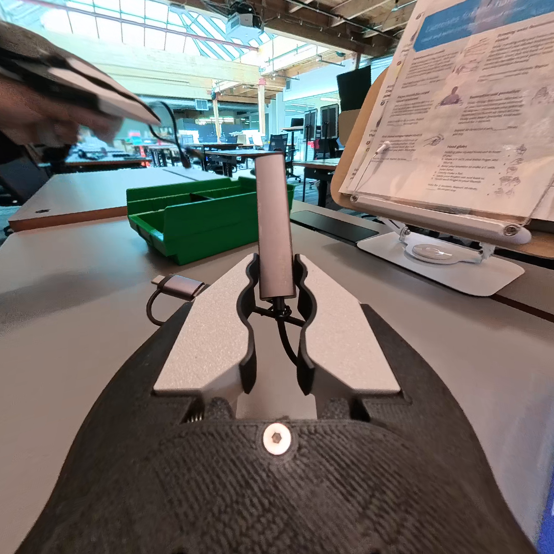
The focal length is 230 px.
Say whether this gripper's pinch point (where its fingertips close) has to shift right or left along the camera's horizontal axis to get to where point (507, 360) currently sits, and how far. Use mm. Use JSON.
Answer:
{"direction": "right", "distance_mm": 223}

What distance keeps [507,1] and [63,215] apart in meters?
0.910

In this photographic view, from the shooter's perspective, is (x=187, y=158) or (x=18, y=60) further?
(x=187, y=158)

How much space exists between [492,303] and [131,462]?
403 millimetres

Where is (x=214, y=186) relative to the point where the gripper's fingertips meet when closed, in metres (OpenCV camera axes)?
(-0.158, -0.215, 0.438)

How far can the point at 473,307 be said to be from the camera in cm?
29.6

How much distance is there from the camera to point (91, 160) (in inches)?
90.54

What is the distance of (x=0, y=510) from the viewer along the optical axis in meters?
0.135

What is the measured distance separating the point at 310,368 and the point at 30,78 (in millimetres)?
367

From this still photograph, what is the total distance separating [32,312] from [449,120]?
1.930 ft

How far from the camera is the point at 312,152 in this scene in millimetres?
4260

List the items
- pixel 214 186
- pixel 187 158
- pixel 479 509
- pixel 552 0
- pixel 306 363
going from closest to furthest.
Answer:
pixel 479 509, pixel 306 363, pixel 552 0, pixel 214 186, pixel 187 158

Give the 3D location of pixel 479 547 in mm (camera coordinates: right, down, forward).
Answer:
(32, 43, 37)

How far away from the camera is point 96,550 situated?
0.120 ft

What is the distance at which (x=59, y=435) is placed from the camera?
17.0cm

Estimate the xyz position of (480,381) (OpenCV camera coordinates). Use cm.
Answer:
(17.9, 9.2, 20.4)

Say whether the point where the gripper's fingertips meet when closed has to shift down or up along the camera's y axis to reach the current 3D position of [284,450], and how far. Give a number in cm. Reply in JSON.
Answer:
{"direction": "down", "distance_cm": 5.1}

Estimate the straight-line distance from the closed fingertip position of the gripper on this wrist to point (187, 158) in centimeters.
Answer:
92.6

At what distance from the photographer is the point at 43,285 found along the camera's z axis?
34.8 cm

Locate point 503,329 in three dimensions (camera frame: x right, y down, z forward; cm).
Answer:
(25.5, 5.9, 26.2)

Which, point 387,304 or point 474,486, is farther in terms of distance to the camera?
point 387,304

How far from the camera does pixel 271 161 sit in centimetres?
16.4

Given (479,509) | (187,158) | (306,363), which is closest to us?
(479,509)

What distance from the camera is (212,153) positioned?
3.722 meters

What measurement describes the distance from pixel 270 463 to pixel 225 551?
1.3 cm

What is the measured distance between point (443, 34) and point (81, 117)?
48.3 centimetres
